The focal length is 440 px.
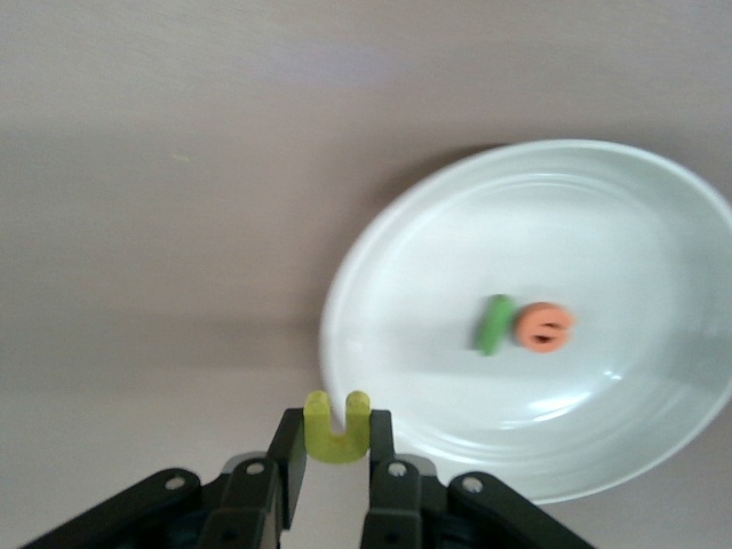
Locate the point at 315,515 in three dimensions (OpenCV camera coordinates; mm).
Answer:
(-36, 158, 292)

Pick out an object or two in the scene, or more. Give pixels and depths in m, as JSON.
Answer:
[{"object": "beige plate", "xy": [641, 253], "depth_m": 0.209}]

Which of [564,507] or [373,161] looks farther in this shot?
[564,507]

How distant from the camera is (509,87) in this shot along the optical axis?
7.36 inches

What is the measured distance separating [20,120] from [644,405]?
0.338 metres

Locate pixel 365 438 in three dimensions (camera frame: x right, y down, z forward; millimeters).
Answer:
(-1, 54, 148)

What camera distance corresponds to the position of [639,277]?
215 millimetres

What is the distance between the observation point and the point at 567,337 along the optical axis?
0.221 m

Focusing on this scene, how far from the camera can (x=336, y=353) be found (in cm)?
21.5

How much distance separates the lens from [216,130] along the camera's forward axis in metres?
0.198

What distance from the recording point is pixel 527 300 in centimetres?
22.2

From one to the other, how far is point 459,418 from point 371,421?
11.8 centimetres

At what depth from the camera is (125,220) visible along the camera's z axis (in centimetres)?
21.5

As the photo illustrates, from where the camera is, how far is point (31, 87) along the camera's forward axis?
0.193 m

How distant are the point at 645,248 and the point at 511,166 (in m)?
0.082

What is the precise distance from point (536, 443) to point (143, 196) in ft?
0.815

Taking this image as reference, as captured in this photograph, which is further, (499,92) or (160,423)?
(160,423)

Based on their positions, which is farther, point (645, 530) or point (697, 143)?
point (645, 530)
